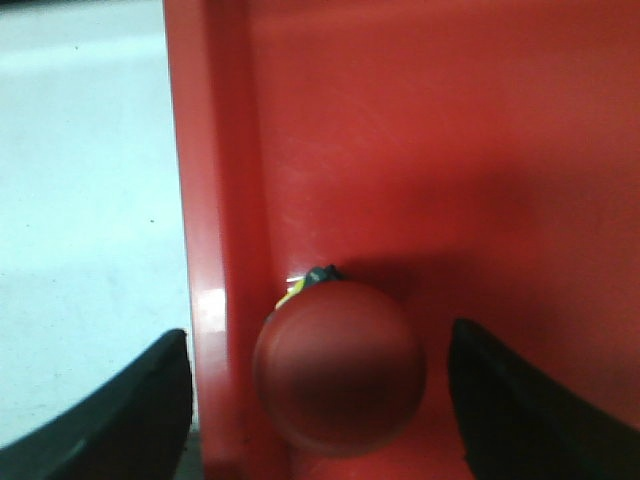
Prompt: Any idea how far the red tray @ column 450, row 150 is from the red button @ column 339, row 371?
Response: Going straight from the red tray to the red button covers 10.6cm.

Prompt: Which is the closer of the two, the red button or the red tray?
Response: From the camera's viewpoint, the closer of the red button and the red tray is the red button.

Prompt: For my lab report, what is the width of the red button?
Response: The physical width of the red button comes out to 3.7cm.

